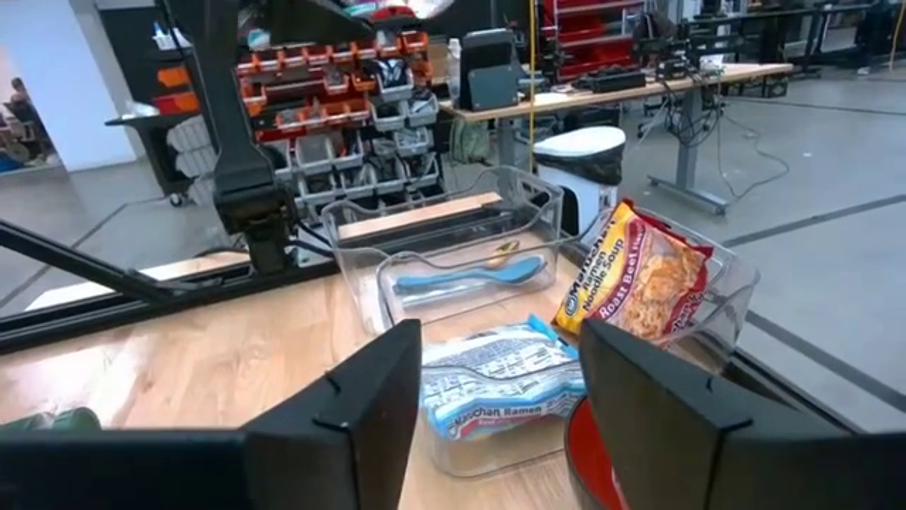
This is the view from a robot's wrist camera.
fingertip-to-blue spoon distance (cm):
42
